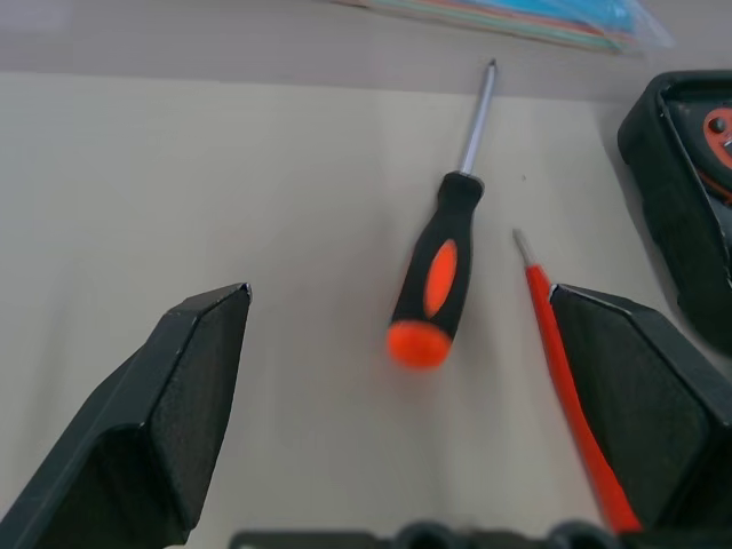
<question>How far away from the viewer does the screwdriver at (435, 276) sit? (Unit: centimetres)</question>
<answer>Roughly 16.5 cm</answer>
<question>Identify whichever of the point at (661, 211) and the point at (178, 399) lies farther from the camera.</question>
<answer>The point at (661, 211)</answer>
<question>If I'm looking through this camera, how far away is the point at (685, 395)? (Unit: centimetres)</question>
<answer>Roughly 6.2 cm</answer>
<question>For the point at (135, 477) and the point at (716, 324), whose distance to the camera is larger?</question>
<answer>The point at (716, 324)</answer>
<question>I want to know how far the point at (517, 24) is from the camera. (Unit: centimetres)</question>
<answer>Roughly 25.8 cm</answer>
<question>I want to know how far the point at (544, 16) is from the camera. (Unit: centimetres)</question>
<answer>Roughly 26.1 cm</answer>
